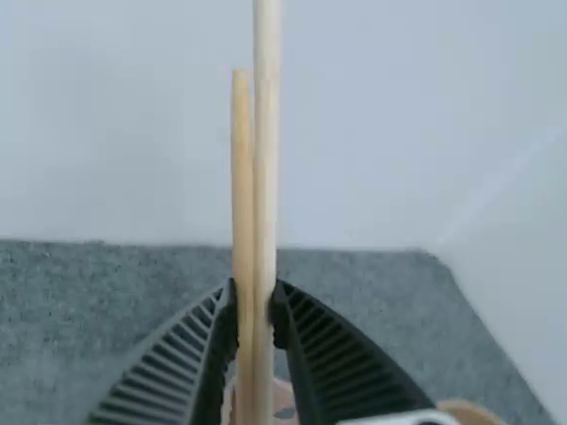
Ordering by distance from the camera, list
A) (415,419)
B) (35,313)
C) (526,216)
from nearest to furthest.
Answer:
1. (415,419)
2. (35,313)
3. (526,216)

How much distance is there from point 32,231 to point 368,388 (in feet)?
0.950

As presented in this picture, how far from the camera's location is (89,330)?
265 millimetres

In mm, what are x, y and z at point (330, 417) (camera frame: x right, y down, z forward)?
(8, 37, 80)

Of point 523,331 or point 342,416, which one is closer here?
point 342,416

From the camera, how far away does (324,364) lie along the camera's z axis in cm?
9.4

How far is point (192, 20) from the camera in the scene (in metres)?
0.239

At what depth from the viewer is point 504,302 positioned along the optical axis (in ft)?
1.593

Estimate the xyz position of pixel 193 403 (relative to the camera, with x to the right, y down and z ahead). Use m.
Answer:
(-0.017, 0.036, 0.084)

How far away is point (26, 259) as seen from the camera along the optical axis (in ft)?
0.879

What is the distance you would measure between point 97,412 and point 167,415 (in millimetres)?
13

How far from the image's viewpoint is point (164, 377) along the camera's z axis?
3.49 inches

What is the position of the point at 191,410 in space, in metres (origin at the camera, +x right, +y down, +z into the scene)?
(-0.017, 0.037, 0.082)

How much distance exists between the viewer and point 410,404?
8.2 cm

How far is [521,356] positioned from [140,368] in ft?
1.609

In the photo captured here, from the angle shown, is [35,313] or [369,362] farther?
[35,313]

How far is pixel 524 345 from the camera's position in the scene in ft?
1.551

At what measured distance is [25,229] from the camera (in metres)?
0.302

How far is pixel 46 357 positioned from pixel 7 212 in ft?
0.347

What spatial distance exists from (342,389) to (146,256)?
0.817 feet

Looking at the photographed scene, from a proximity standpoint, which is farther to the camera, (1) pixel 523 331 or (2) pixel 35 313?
(1) pixel 523 331

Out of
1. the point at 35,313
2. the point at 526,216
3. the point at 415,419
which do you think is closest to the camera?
the point at 415,419
